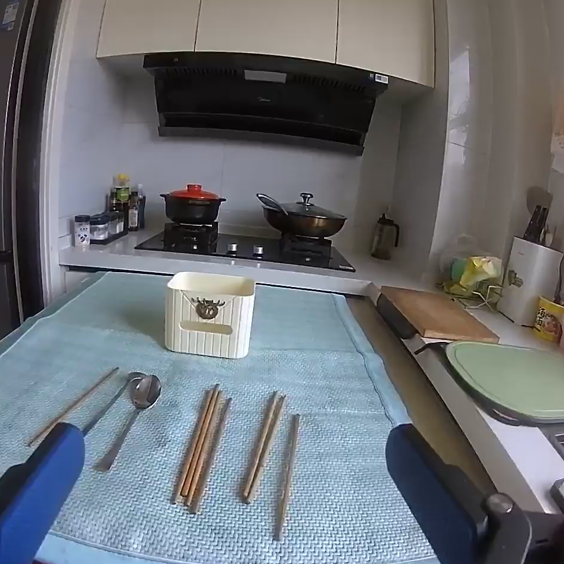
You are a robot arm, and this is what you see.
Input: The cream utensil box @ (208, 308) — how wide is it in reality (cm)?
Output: 15.9 centimeters
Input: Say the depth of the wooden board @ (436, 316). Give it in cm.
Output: 77.0 centimeters
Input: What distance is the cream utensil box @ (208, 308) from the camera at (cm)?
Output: 65.6 centimeters
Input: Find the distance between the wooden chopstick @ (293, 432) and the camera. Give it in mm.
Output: 499 millimeters
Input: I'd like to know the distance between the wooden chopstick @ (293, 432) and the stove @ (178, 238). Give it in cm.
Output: 99.3 centimeters
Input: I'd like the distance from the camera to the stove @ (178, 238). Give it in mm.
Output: 1334 millimeters
